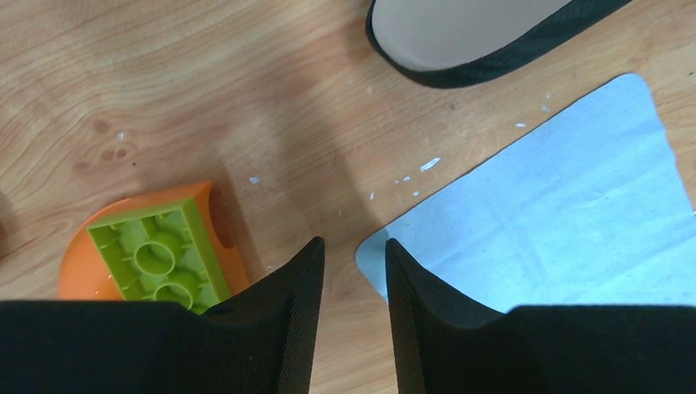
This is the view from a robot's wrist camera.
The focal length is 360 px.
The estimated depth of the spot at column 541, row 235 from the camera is 6.2 inches.
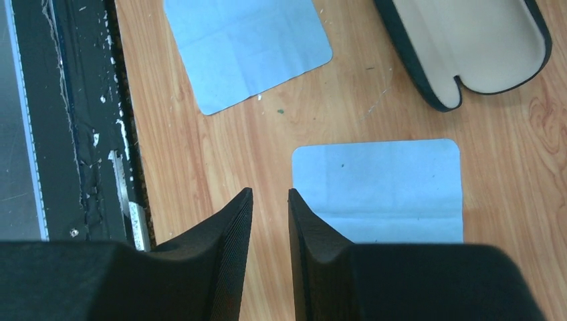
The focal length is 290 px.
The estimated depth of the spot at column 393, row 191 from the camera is 9.8 inches.
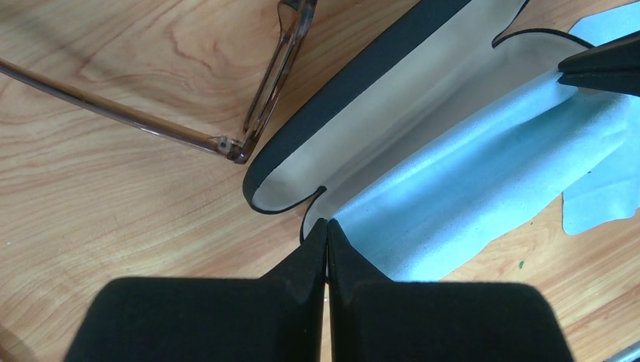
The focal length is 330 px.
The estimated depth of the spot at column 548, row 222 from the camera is 8.7 inches.
